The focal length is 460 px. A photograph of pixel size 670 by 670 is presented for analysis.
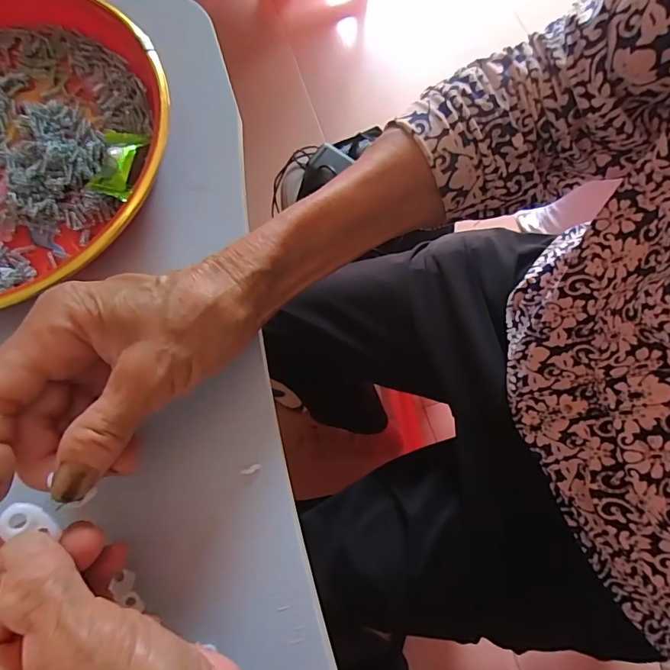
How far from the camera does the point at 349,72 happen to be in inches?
57.54

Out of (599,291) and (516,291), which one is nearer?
(599,291)

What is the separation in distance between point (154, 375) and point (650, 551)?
286 millimetres

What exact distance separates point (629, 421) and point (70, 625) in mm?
289

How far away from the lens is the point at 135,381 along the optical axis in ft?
0.589

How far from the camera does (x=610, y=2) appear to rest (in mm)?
219

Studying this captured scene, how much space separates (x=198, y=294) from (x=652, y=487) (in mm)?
264

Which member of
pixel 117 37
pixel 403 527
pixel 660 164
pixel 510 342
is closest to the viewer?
pixel 660 164

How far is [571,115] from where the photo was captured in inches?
10.12

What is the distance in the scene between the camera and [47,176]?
0.884 ft

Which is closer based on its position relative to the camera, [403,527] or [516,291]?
[516,291]

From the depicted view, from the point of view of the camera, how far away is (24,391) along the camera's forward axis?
179 millimetres

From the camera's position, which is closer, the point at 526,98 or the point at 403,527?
the point at 526,98

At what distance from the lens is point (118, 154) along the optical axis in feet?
0.865

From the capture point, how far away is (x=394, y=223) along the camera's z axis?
10.22 inches

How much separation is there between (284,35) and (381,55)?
421 millimetres

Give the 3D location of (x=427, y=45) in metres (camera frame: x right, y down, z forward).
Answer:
(0.355, -1.109, 1.756)

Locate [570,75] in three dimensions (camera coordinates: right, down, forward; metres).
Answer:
(0.124, -0.137, 0.241)

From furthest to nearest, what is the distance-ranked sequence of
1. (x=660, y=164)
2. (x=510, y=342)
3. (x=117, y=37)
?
(x=510, y=342) → (x=117, y=37) → (x=660, y=164)

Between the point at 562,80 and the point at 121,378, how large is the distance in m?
0.268

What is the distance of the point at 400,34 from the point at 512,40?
67.4cm

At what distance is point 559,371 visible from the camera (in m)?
0.327

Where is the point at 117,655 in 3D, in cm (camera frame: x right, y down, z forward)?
(-6.3, 9.3, 13.3)
